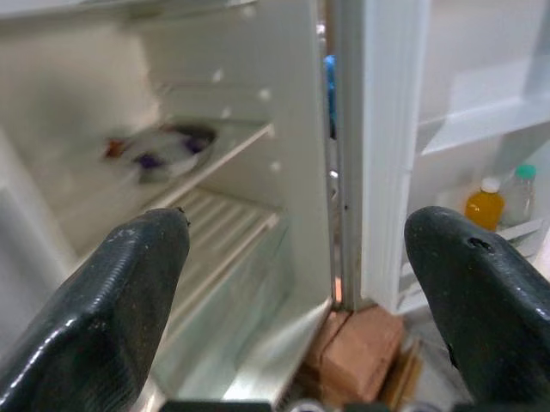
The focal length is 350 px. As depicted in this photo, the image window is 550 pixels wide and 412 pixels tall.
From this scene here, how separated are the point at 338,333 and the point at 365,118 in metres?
0.49

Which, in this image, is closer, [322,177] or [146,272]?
[146,272]

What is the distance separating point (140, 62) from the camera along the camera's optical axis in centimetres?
63.2

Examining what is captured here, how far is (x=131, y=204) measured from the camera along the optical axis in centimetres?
38.5

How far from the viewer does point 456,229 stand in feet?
0.27

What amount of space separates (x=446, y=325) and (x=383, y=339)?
0.74 m

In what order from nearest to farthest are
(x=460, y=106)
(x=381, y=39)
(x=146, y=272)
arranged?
(x=146, y=272) → (x=381, y=39) → (x=460, y=106)

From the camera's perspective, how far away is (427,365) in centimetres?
88.2

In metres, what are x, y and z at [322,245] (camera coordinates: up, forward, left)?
(-0.081, 0.693, -0.087)

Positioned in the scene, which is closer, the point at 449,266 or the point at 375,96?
the point at 449,266

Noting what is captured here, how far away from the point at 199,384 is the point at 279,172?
375 millimetres

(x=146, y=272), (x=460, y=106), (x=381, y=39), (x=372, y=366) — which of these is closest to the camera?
(x=146, y=272)

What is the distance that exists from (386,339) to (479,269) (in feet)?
2.53

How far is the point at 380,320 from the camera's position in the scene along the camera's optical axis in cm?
77.9

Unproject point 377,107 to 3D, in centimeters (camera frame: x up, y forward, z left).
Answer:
(13.3, 47.8, -13.5)

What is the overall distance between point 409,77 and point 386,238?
267 millimetres

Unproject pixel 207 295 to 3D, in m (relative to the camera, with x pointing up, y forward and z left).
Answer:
(-0.130, 0.498, 0.101)

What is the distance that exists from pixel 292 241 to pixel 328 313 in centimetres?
19.7

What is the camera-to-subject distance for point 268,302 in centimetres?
71.2

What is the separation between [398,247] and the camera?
0.57m

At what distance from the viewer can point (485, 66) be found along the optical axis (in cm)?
54.9

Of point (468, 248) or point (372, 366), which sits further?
point (372, 366)

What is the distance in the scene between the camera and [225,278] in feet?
1.74
